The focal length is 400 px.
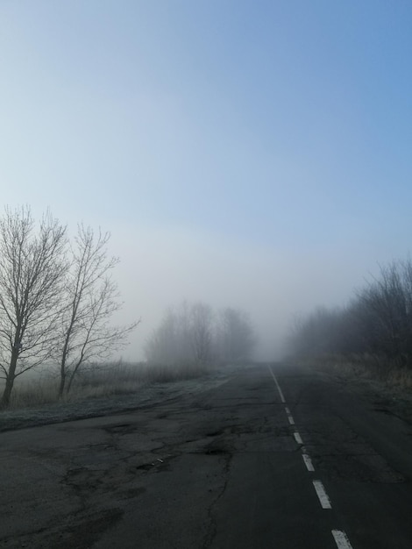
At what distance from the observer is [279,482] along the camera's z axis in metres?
6.25

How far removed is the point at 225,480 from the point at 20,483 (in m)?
3.27

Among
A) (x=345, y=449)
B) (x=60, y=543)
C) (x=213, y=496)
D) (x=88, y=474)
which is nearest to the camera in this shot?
(x=60, y=543)

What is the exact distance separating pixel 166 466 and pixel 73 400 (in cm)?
1142

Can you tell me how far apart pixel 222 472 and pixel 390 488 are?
2.63 metres

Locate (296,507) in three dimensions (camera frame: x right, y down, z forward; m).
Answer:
(1.17, 3.00, 5.21)

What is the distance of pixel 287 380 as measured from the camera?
2583 centimetres

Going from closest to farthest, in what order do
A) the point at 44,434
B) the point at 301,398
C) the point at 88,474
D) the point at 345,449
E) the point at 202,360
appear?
1. the point at 88,474
2. the point at 345,449
3. the point at 44,434
4. the point at 301,398
5. the point at 202,360

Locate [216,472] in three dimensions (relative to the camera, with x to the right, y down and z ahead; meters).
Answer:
(0.19, 3.38, 6.91)

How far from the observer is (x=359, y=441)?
8.94m

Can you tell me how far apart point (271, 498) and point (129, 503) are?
6.37 ft

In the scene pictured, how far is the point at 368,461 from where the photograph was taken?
7371 millimetres

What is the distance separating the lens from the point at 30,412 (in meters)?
13.9

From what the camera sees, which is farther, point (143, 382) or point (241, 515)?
point (143, 382)

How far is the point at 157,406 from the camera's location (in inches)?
631

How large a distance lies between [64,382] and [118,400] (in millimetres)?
4247

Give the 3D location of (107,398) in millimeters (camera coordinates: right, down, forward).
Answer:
(-4452, 5600, 18266)

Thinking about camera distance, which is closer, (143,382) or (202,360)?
(143,382)

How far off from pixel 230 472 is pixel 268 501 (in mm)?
1502

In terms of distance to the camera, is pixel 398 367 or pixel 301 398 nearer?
pixel 301 398

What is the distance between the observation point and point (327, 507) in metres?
5.16

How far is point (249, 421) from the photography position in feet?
38.2

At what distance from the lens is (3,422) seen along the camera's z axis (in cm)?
1203
